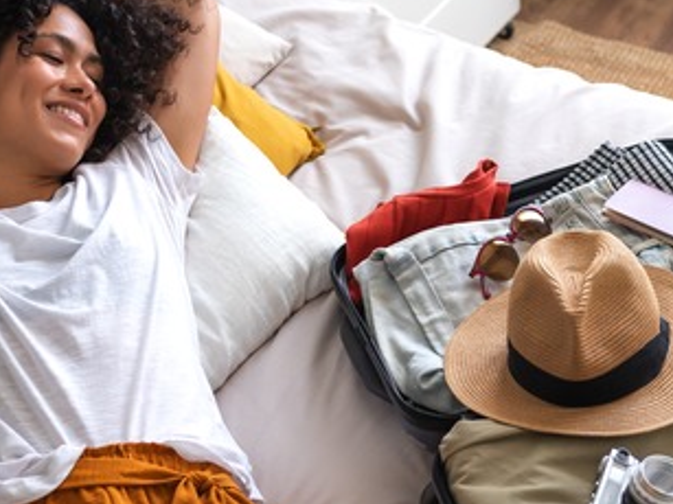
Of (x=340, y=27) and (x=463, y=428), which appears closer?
(x=463, y=428)

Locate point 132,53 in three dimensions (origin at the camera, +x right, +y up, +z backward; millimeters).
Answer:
(-273, 266, -1779)

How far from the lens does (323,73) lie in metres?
2.09

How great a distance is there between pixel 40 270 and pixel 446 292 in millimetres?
489

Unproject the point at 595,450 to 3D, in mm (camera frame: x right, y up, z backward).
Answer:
(270, -207, -1324)

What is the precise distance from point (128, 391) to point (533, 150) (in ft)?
2.38

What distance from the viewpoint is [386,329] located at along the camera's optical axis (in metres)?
1.57

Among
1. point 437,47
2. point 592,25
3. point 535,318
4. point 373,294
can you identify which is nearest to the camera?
point 535,318

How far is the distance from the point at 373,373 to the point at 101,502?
1.28 ft

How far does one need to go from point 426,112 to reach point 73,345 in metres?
0.73

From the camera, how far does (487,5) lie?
2922 mm

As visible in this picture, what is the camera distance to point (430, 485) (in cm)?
141

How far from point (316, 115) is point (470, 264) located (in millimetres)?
536

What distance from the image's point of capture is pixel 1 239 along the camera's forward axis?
5.21 ft

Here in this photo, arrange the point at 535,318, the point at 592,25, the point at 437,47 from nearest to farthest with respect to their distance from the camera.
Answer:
the point at 535,318 < the point at 437,47 < the point at 592,25

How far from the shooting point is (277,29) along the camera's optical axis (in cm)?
218

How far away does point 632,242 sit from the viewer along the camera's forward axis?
1.57 metres

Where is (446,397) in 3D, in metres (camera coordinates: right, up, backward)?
(0.13, -0.17, -1.47)

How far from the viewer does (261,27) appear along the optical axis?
217 centimetres

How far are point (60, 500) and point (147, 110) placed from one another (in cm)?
64

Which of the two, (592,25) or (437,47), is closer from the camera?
(437,47)

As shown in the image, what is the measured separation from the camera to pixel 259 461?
1.55 metres

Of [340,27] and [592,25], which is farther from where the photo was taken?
[592,25]
